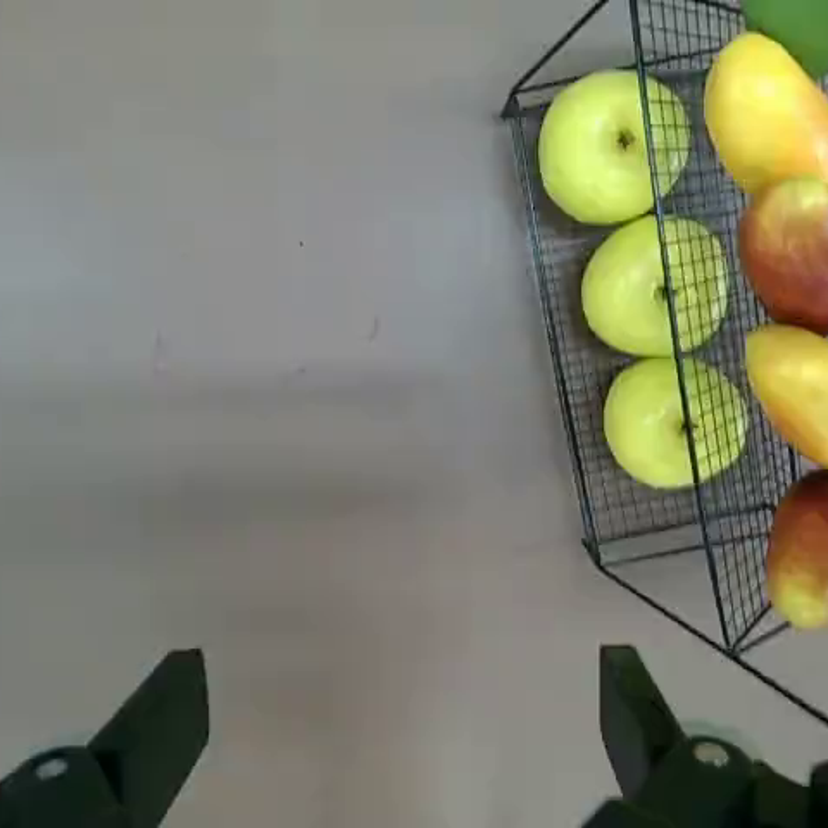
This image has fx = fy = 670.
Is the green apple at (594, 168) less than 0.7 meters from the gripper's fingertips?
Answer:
Yes.
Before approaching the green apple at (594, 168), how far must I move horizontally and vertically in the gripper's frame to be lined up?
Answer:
0.115 meters to the right / 0.196 meters up.
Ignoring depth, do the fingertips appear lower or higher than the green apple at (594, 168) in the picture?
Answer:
Lower.
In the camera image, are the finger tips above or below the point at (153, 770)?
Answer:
Above.
